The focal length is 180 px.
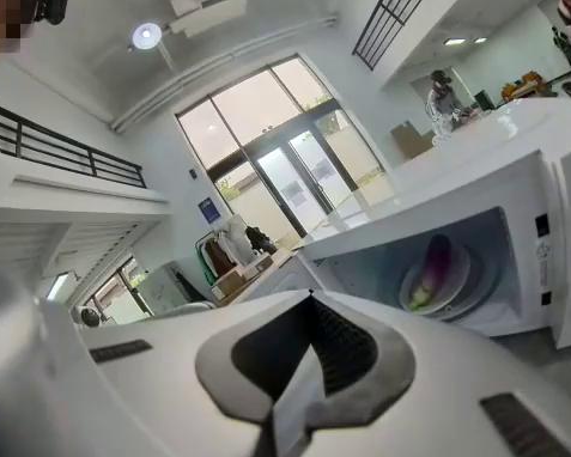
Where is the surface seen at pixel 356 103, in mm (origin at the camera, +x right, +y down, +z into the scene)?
(1499, -2774, 3233)

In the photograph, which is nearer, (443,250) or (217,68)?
(443,250)

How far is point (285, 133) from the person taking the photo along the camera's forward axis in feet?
11.797

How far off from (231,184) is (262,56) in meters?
3.197

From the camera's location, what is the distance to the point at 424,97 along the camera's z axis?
2994 millimetres

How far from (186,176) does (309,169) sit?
2588 mm

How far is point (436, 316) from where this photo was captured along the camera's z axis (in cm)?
21.2

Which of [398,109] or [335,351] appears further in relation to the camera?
[398,109]

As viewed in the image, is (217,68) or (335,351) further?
(217,68)

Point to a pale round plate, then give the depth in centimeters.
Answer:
(453, 281), 22.2 centimeters

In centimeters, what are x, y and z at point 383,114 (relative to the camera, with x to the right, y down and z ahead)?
(217.5, -259.1, 322.0)

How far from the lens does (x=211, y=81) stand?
131.96 inches

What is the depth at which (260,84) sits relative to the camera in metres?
3.508

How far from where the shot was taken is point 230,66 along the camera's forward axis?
10.644 ft

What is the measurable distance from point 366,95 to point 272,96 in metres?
2.207

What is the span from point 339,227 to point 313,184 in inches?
141.10

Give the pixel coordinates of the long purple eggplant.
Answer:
(439, 260)

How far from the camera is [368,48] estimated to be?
2.628m

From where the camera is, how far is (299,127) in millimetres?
3583
